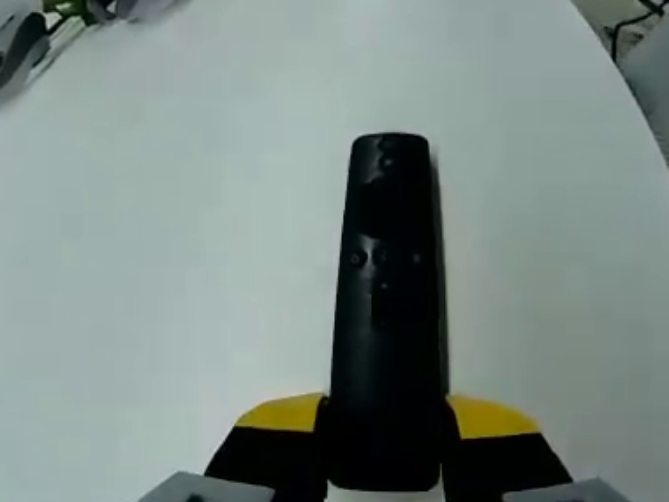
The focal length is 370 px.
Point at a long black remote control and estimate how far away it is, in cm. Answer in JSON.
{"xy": [384, 411], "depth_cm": 11.1}
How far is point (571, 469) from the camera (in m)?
0.10
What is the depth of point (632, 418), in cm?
11.0
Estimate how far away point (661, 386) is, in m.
0.12
